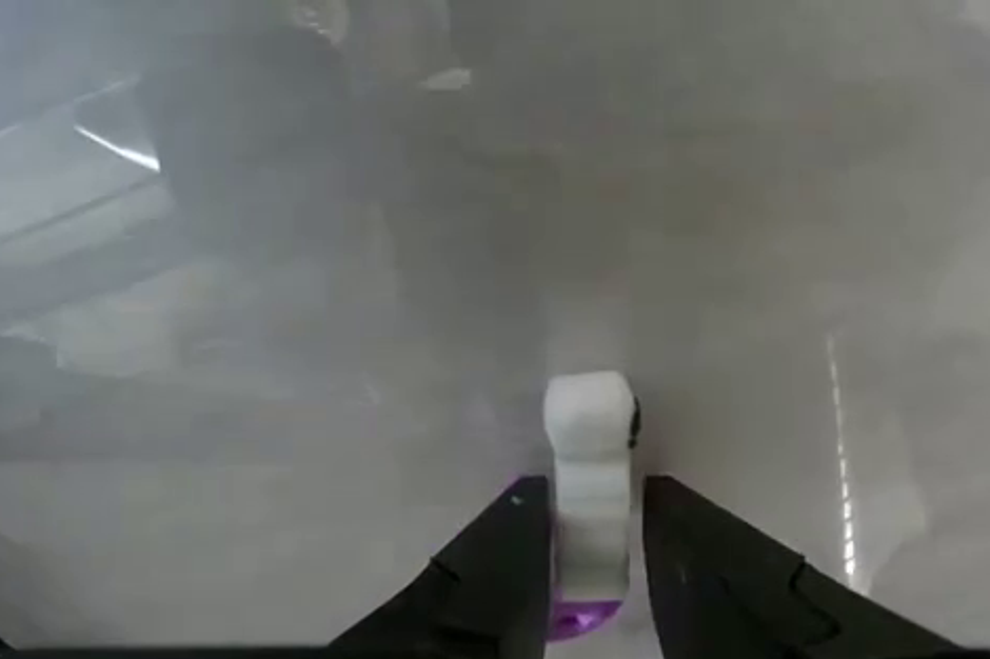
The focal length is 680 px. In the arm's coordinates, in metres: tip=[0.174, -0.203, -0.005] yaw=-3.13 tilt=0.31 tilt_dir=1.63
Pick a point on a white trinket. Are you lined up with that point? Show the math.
White trinket: at (590, 451)
Where the gripper would land: (597, 504)
Error right in the picture ≈ -0.002 m
Error up in the picture ≈ 0.015 m
Picture right, in the arm's axes = (cos(yaw), sin(yaw)) = (cos(-3.13), sin(-3.13)) = (-1.000, -0.012)
Picture up, in the arm's axes = (-sin(yaw), cos(yaw)) = (0.012, -1.000)
Move = error right × picture right + error up × picture up = -0.002 × (-1.000, -0.012) + 0.015 × (0.012, -1.000) = (0.002, -0.015) m
Goal = tip + move = (0.174, -0.203) + (0.002, -0.015) = (0.176, -0.218) m
Length of the move = √(0.002² + (-0.015)²) = 0.015 m
Lined up (within 0.02 m)? 0.015 < 0.02, so yes
